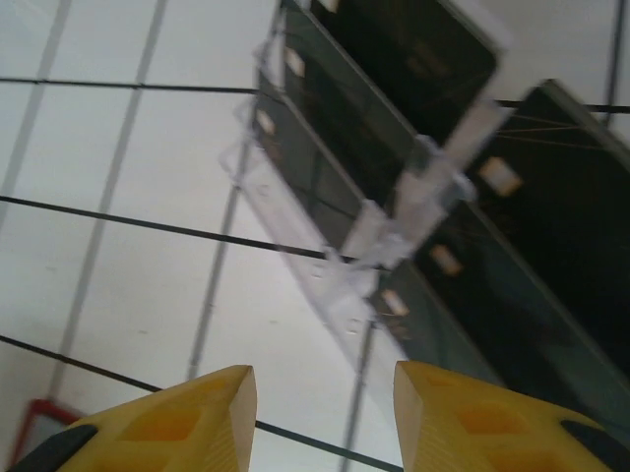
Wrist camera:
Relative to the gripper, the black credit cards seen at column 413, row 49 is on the right.
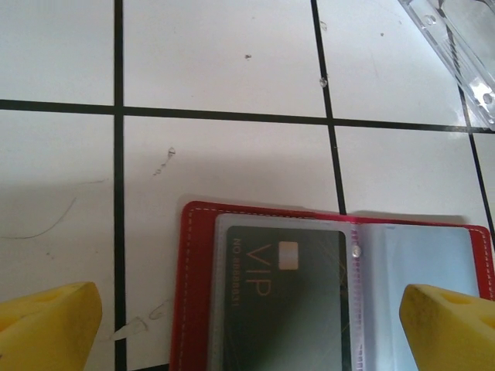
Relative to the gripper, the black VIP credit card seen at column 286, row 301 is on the right.
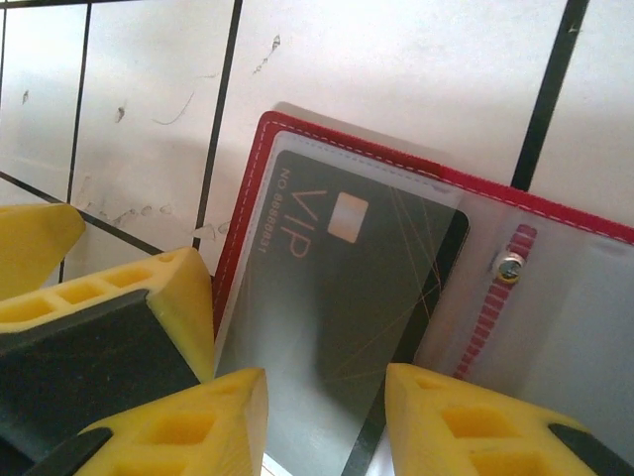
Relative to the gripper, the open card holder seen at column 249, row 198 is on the left.
